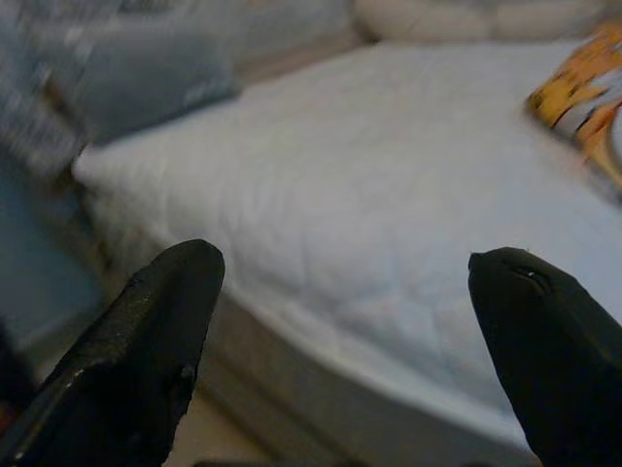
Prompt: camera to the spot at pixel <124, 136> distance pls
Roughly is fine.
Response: 842 millimeters from the camera.

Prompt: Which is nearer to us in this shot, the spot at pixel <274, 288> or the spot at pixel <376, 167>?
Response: It looks like the spot at pixel <274, 288> is nearer.

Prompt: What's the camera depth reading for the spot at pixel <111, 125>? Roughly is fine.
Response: Its depth is about 818 millimeters.

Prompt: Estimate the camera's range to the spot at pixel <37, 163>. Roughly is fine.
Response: Maybe 791 millimeters.

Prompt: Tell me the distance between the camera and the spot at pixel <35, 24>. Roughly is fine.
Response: Estimated at 807 millimeters.

